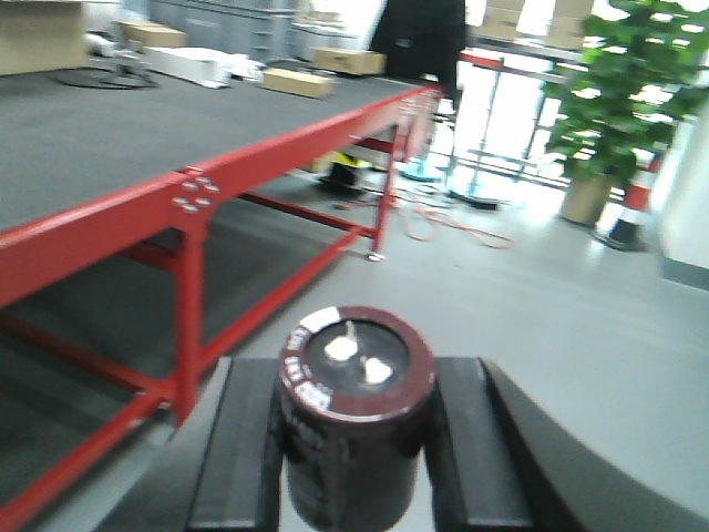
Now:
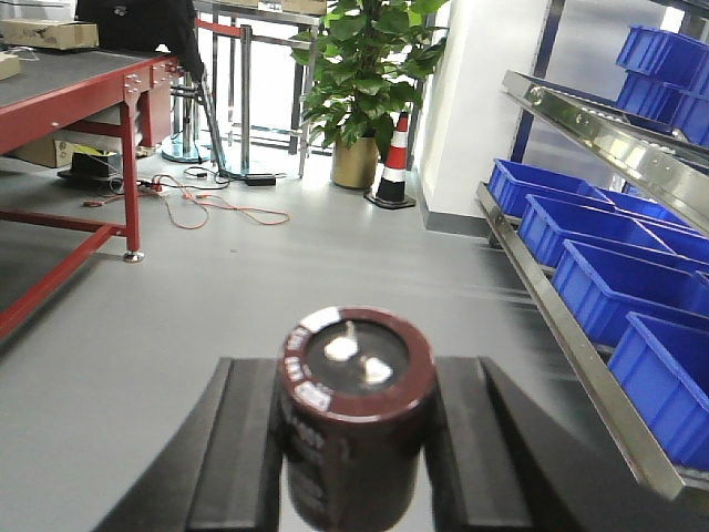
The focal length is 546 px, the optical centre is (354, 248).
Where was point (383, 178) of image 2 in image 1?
[621, 219]
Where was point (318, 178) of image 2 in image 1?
[544, 210]
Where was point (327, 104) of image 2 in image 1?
[569, 137]
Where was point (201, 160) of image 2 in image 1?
[431, 179]
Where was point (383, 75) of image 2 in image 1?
[636, 113]
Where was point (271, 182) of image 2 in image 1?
[497, 207]
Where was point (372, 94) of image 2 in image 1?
[623, 131]
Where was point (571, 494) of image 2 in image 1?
on the gripper
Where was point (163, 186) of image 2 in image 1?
[397, 199]
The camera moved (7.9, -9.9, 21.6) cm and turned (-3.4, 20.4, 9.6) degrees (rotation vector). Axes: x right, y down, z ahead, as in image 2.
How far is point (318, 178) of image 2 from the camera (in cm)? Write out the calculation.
Match in image 1: (544, 210)
Lens distortion: small
Without the rotation = (544, 210) rotated by (3.4, -20.4, -9.6) degrees = (333, 166)
Shift in x = 333 − 318 = 15 px
Pixels from centre = 333 − 354 = -21 px
Depth = (focal length × move right − pixels from centre × move ahead) ÷ shift = (546 × 7.9 − (-21) × 21.6) ÷ 15 = (4313.4 − (-453.6)) ÷ 15 = 4767 ÷ 15 = 317.8 cm
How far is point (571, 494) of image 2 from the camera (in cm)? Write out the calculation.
Match in image 1: it moves with the camera, so can't triangulate
Depth ≈ 7.2 cm
